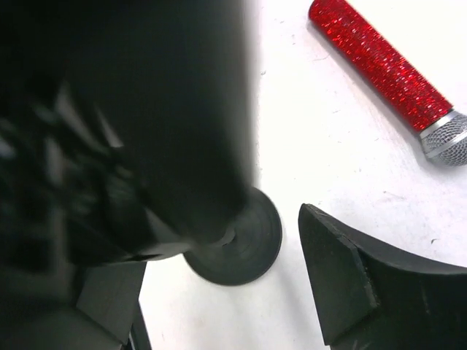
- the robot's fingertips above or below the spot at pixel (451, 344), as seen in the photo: above
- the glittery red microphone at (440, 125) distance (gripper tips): 0.24 metres
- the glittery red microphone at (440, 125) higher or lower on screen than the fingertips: higher
